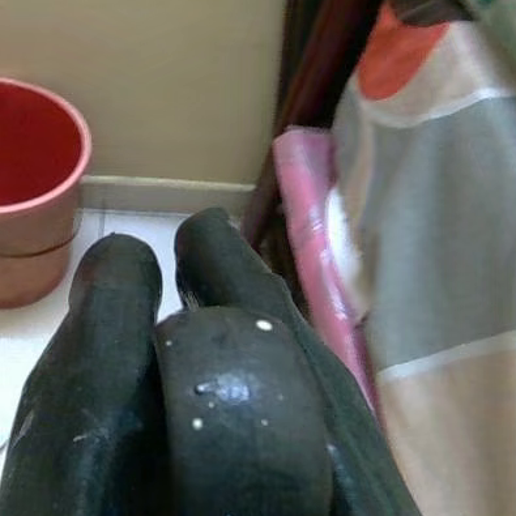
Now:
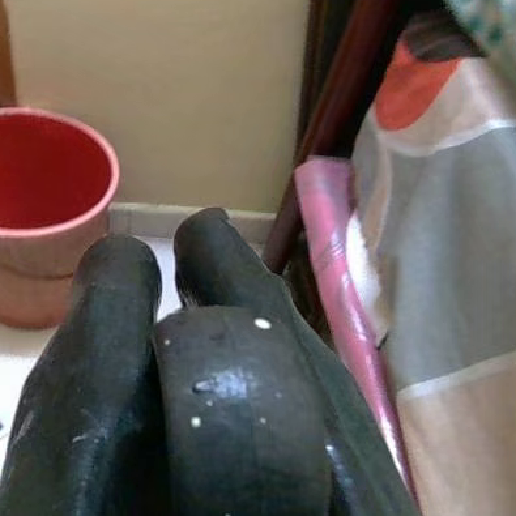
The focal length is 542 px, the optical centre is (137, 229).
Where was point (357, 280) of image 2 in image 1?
[337, 256]
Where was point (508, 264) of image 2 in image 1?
[495, 244]
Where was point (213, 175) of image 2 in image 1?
[189, 146]
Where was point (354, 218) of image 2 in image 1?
[334, 192]
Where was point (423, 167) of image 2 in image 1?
[408, 140]
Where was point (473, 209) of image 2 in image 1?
[459, 185]
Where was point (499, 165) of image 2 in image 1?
[488, 138]
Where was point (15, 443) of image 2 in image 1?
on the gripper
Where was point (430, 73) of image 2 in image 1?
[416, 38]
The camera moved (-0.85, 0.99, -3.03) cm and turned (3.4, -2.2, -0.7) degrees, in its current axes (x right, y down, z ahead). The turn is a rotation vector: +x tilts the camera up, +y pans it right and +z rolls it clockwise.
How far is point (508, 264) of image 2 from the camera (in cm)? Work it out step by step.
Match in image 1: (495, 244)
Lens distortion: small
With the camera's turn undone = (495, 244) rotated by (-3.4, 2.2, 0.7) degrees = (527, 282)
Parallax in x = 527 - 508 = 19 px
Pixels from centre = 527 - 137 = 390 px
Depth = (focal length * move right - pixels from centre * move ahead) / parallax = (542 * (-0.85) - 390 * (-3.03)) / 19 = (-460.7 - (-1181.7)) / 19 = 721 / 19 = 37.9 cm
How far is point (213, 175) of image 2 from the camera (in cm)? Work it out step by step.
Match in image 1: (189, 146)
Lens distortion: small
With the camera's turn undone = (189, 146) rotated by (-3.4, 2.2, 0.7) degrees = (210, 179)
Parallax in y = 179 - 175 = 4 px, too small to triangulate
Estimated depth: about 93.2 cm
